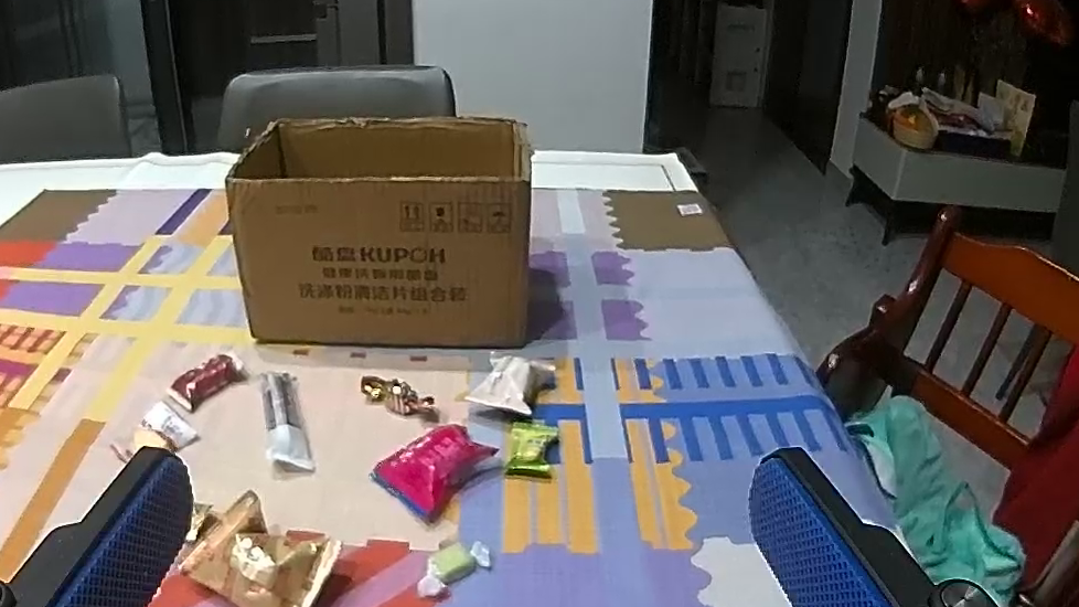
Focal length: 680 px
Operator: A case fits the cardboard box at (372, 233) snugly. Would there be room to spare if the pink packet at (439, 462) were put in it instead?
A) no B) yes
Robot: B
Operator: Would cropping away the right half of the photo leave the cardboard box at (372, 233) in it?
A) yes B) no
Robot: A
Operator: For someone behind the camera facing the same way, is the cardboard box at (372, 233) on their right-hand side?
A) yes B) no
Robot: B
